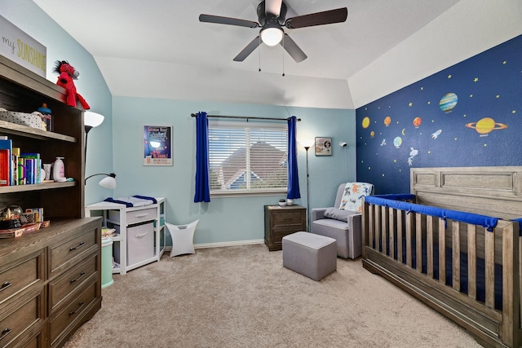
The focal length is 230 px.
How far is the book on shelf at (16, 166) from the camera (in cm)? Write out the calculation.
Edge pixels: (16, 147), (17, 185)
Real span: about 24.8 cm
Apparent span = sqrt((17 - 16)^2 + (185 - 147)^2) = 38 px
Distance from the camera = focal length * real span / apparent span = 230 * 24.8 / 38 = 150.1 cm
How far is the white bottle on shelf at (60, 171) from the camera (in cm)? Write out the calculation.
Edge pixels: (57, 157), (60, 182)
Real span: about 20.2 cm
Apparent span = sqrt((60 - 57)^2 + (182 - 157)^2) = 25 px
Distance from the camera = focal length * real span / apparent span = 230 * 20.2 / 25 = 185.8 cm
